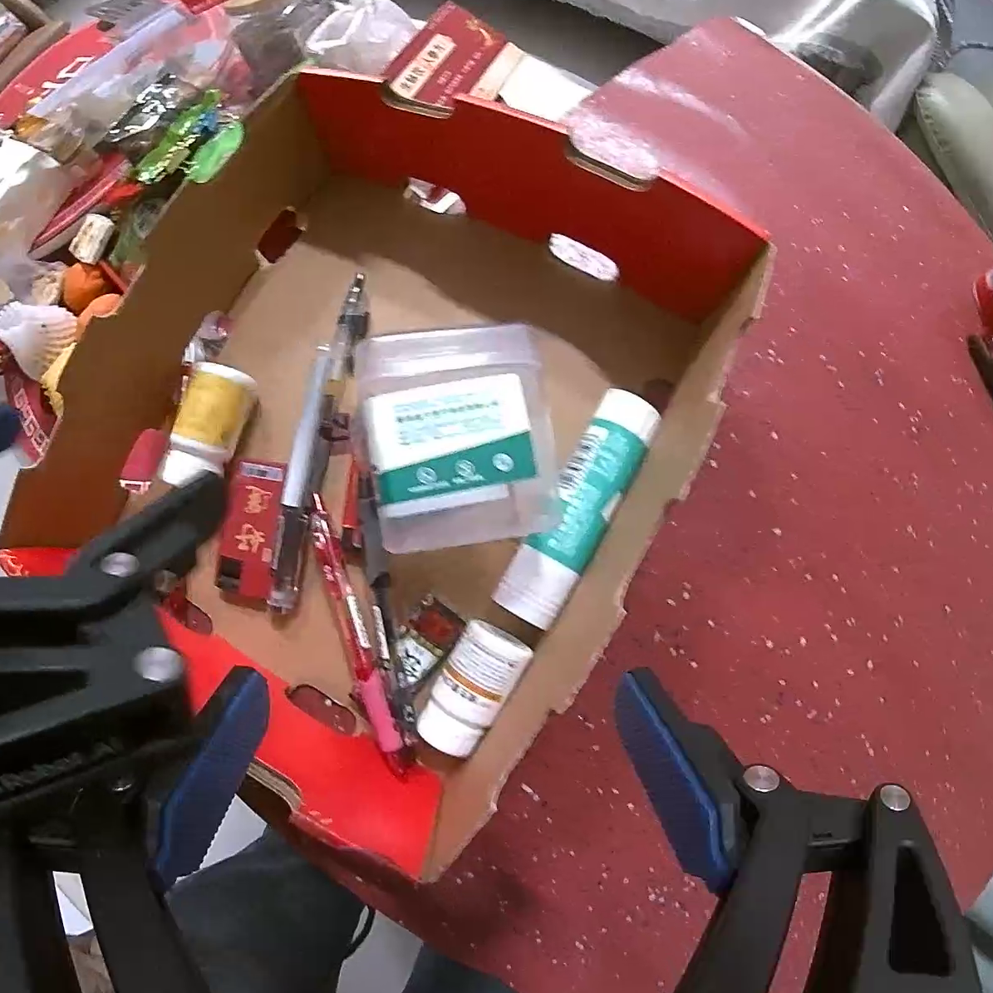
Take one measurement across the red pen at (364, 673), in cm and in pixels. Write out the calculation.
Physical size ≈ 13.1 cm
Opposite edges: (312, 508), (396, 774)
Size in the image = √((396 − 312)² + (774 − 508)²) = 279 px
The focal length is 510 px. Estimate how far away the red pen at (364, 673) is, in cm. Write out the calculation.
Depth = focal length × physical size ÷ size in the image = 510 × 13.1 ÷ 279 = 23.9 cm
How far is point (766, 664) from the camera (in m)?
0.226
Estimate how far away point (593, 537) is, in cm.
21.1
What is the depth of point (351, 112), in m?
0.194
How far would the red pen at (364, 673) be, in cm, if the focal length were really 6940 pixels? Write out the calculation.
Depth = focal length × physical size ÷ size in the image = 6940 × 13.1 ÷ 279 = 325.9 cm
